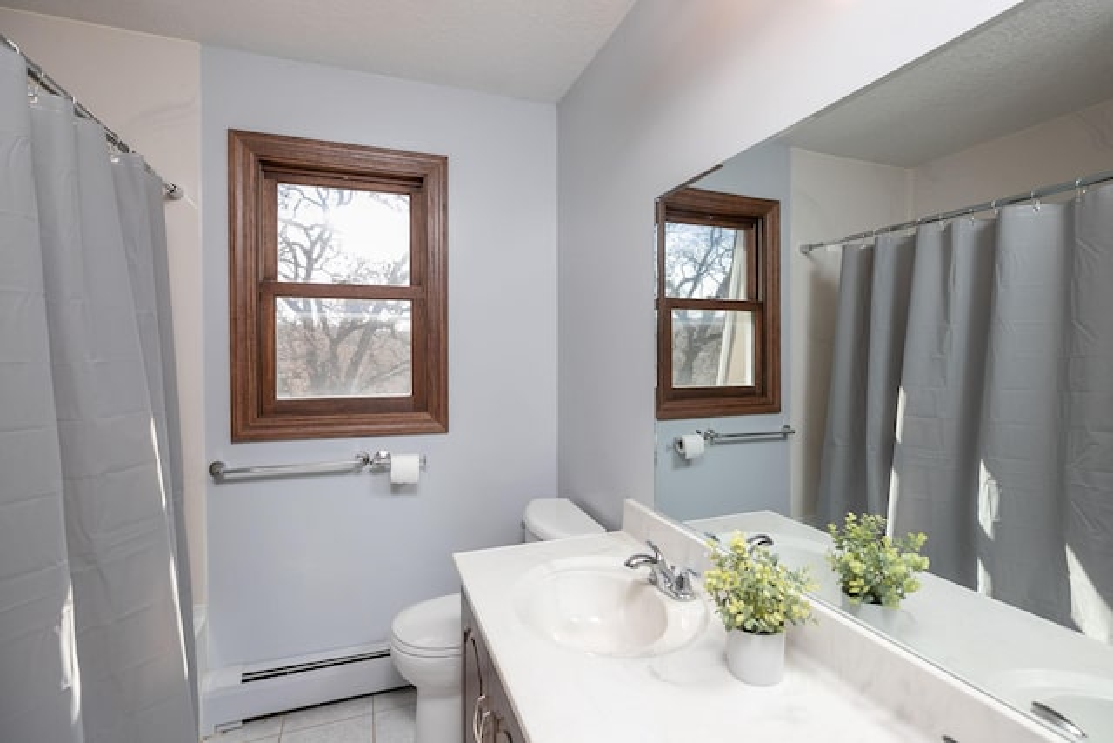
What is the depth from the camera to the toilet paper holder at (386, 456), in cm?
192.1
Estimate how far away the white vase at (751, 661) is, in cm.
79.0
